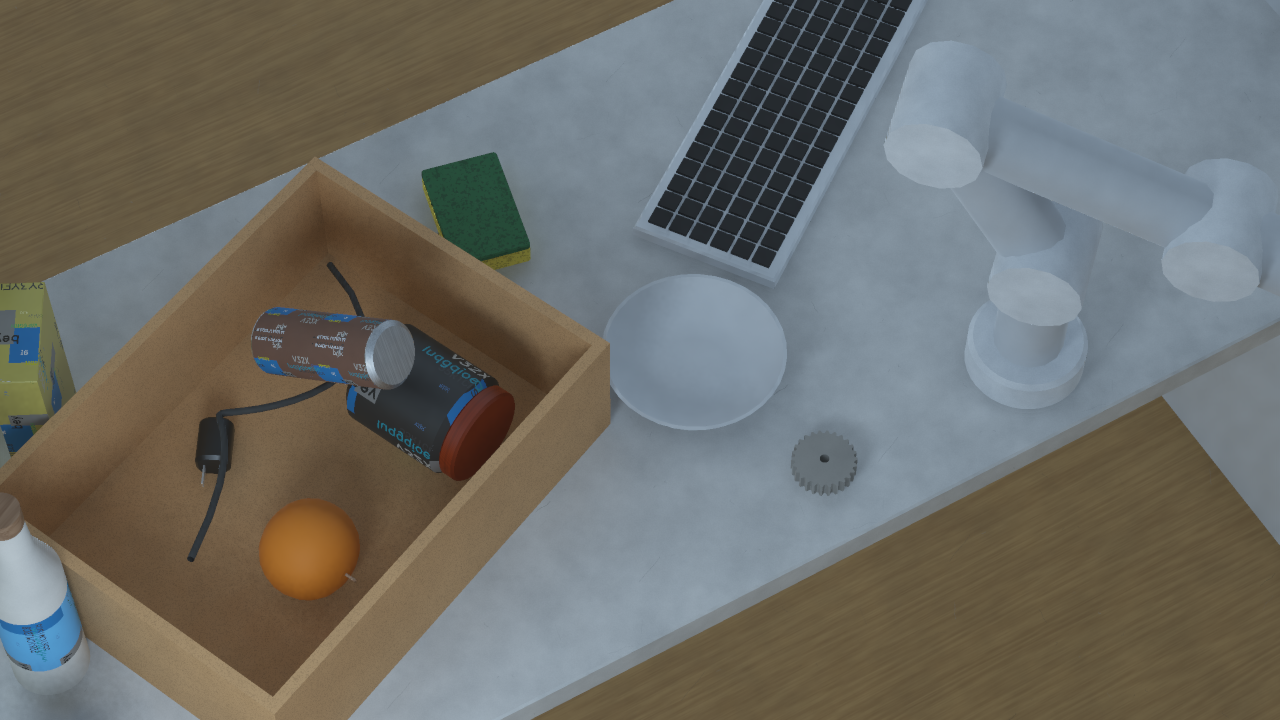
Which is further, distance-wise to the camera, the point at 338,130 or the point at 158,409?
the point at 338,130

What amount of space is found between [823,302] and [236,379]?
0.490 meters

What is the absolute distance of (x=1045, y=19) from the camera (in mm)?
2659

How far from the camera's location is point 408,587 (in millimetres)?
2242

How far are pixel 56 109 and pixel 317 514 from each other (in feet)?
4.159

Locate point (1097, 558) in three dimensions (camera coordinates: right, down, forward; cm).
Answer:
(47.5, 20.6, 310.5)

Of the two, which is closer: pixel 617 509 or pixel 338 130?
pixel 617 509

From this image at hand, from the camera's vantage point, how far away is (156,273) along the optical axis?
98.64 inches

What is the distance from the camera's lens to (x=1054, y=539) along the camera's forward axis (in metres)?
3.117

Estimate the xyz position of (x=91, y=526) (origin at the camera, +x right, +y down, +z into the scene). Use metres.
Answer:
(-0.435, 0.132, 2.370)

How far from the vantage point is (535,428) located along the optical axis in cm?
228.9

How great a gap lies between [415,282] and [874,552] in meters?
0.829

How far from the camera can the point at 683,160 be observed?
8.370ft

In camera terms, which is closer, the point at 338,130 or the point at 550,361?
the point at 550,361

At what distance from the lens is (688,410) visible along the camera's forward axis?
2.430m

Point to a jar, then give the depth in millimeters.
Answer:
[438,410], 2307 millimeters

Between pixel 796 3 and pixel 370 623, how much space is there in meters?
0.748

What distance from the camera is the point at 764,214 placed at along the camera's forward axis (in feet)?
8.271
